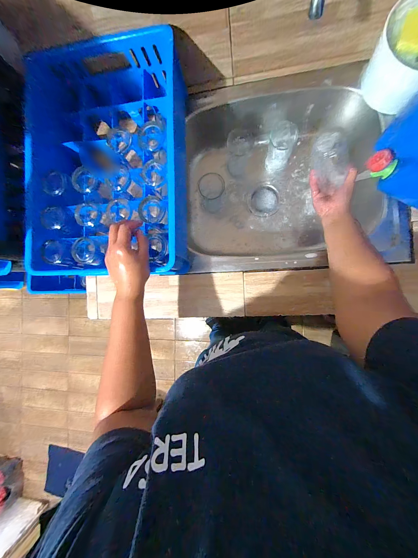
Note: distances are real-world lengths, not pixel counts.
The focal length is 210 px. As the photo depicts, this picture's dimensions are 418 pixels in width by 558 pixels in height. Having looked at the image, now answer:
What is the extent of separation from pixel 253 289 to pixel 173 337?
41.95 inches

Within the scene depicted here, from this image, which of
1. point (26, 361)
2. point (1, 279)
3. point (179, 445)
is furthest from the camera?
point (26, 361)

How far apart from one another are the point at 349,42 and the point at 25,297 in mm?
2168

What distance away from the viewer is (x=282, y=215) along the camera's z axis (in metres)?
0.681

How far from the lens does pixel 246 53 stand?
489mm

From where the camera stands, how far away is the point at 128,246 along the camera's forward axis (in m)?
0.376

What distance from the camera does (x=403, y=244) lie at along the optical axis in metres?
0.468

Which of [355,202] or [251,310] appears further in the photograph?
[355,202]

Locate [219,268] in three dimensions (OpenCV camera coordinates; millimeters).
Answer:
(28, -27, 542)

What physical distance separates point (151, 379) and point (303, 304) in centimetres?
37.1

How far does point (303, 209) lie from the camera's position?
2.170 ft

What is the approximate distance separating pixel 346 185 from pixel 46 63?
714mm

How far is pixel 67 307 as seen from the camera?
5.583 ft

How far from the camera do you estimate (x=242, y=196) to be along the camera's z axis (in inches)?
27.83

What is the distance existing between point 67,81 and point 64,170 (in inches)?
7.75

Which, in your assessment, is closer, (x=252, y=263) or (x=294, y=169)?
(x=252, y=263)

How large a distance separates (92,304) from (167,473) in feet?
1.755

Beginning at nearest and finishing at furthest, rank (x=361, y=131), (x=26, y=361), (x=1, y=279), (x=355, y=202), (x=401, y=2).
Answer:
(x=401, y=2)
(x=361, y=131)
(x=355, y=202)
(x=1, y=279)
(x=26, y=361)

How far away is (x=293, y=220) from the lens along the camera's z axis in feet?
2.200

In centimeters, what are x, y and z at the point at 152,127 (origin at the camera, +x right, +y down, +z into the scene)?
(-12.1, -32.5, 45.8)

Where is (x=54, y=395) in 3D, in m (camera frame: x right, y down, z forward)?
(-1.203, 0.909, 1.665)

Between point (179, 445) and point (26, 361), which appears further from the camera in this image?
point (26, 361)

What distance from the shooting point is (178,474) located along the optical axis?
0.563ft
